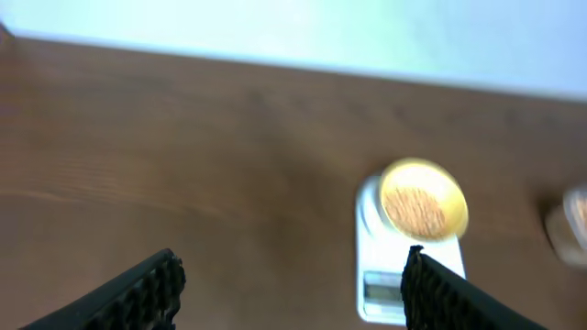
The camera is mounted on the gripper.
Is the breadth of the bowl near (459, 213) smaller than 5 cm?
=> No.
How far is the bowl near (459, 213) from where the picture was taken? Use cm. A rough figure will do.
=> 40
